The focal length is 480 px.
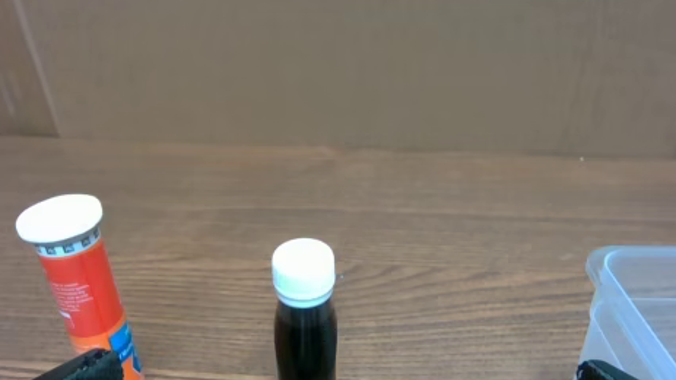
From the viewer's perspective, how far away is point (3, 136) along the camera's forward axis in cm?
65.4

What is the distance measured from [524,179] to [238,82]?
0.359 m

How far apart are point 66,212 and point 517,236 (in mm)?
368

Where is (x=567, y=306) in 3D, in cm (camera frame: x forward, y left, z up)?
(35.4, -17.5, -8.9)

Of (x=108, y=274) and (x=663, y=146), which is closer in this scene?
(x=108, y=274)

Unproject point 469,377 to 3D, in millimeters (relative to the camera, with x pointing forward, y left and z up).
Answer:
(293, -83, -119)

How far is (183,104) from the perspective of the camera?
608 mm

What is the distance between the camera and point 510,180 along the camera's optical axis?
0.539 metres

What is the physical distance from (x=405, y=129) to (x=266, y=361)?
1.227 ft

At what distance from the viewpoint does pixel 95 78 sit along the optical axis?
1.969ft

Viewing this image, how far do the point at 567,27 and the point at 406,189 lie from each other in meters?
0.253

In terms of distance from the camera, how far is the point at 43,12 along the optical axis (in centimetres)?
56.5

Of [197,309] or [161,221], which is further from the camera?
[161,221]

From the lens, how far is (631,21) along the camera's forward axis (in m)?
0.516

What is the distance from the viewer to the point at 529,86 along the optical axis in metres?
0.562

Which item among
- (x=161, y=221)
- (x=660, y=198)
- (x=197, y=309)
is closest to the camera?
(x=197, y=309)

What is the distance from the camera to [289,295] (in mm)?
215

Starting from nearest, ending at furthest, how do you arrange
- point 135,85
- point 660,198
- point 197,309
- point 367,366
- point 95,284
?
point 95,284, point 367,366, point 197,309, point 660,198, point 135,85

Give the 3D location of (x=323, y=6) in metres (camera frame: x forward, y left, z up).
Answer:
(0.536, 0.016, 0.203)

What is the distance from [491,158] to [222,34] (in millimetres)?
356

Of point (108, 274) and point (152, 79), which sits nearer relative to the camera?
point (108, 274)

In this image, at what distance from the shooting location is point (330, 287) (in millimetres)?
220

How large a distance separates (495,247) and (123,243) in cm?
33.4
